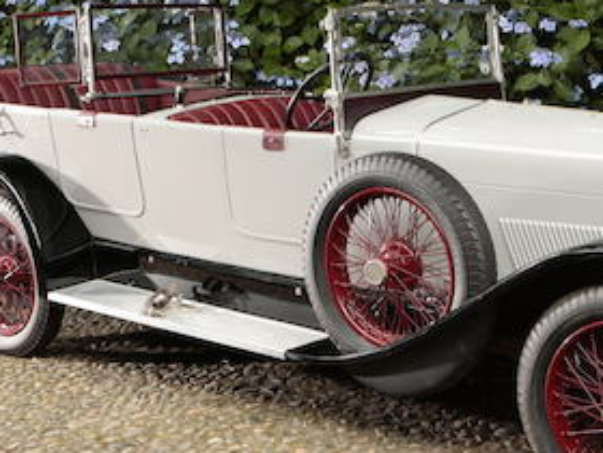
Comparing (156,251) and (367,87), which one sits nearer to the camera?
(367,87)

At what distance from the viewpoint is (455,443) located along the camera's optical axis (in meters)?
3.56

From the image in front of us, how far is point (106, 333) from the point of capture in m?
4.94

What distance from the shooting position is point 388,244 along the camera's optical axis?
343 cm

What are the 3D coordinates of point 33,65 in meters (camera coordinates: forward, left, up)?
(5.15, 1.30, 0.78)

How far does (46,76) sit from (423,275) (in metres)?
2.48

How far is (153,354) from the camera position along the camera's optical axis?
4.63 metres

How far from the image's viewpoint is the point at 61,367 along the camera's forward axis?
454cm

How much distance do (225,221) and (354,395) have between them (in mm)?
846

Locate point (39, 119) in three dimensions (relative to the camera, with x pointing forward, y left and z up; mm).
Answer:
(4563, 1120, 462)

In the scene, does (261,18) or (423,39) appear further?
(261,18)

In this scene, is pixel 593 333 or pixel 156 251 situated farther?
pixel 156 251

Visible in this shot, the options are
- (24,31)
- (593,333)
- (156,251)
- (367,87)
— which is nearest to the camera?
(593,333)

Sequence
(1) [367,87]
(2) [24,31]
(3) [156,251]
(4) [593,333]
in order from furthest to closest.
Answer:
(2) [24,31] → (3) [156,251] → (1) [367,87] → (4) [593,333]

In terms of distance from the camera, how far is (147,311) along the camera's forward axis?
4.14m

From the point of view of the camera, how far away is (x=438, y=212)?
10.5 feet

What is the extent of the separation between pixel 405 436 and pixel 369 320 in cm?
45

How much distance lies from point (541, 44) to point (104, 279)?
2.47m

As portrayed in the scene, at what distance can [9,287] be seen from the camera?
4.72m

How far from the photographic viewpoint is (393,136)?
351cm

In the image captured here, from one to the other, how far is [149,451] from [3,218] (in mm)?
1404

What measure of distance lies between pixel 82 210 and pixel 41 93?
0.71m

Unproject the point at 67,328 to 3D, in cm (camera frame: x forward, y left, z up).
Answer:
(503, 110, -49)
